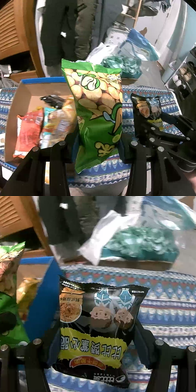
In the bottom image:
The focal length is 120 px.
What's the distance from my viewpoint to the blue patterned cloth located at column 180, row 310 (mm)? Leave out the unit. 290
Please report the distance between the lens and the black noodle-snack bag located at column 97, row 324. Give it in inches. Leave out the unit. 3.9
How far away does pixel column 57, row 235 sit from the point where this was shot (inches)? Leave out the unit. 20.7
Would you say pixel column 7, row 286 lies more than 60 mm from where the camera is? Yep.
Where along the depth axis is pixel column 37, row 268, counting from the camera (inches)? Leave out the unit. 14.1
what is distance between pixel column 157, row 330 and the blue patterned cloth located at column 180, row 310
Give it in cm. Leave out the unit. 9.8
